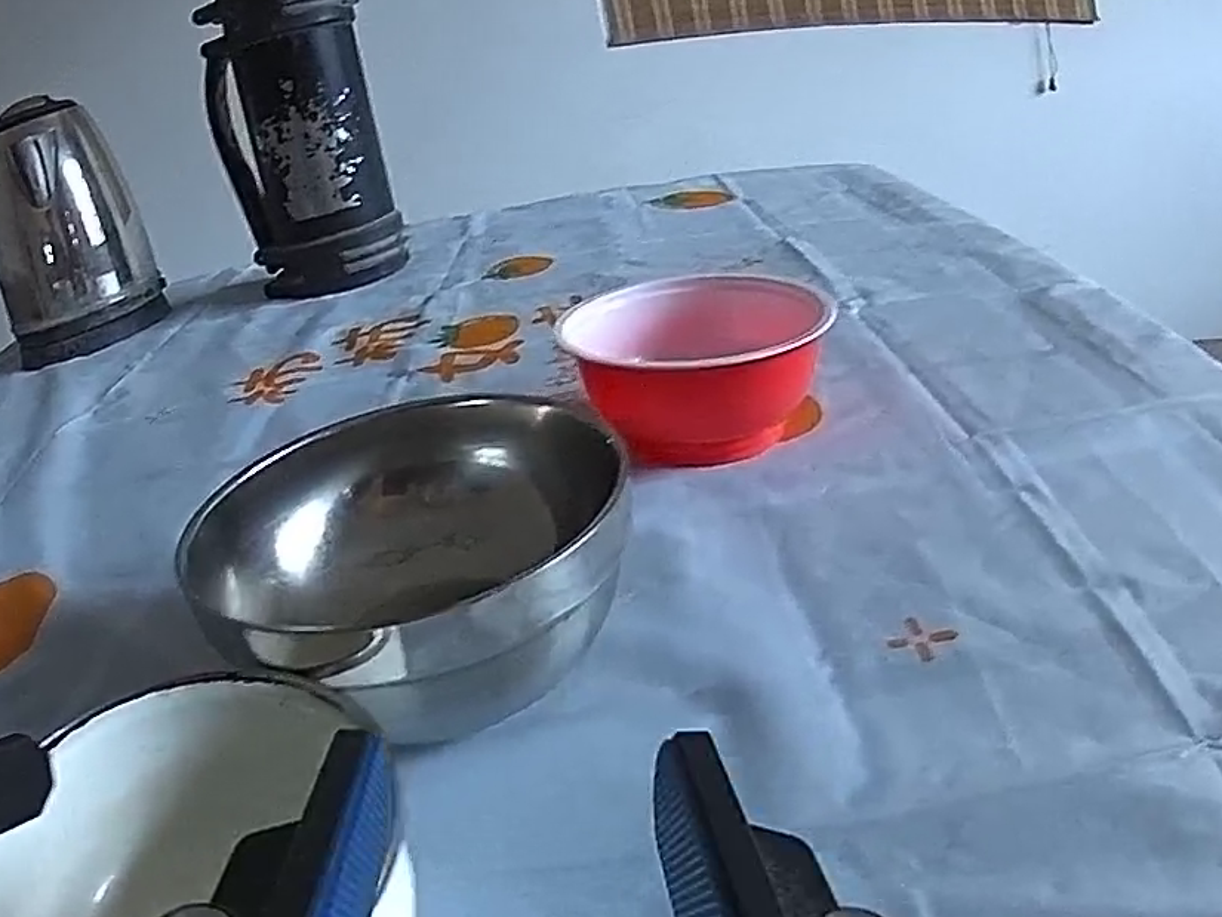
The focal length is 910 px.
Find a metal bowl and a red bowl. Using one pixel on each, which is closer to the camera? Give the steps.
Metal bowl: at (427, 560), depth ≈ 27.1 cm
Red bowl: at (698, 366), depth ≈ 31.7 cm
Comparison: 27.1 < 31.7
Answer: metal bowl
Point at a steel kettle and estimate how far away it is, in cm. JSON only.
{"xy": [80, 279], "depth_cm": 75.1}
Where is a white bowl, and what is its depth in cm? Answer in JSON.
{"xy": [188, 768], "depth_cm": 21.6}
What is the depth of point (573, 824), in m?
0.215
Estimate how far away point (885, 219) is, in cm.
64.3
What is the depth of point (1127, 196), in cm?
177.4
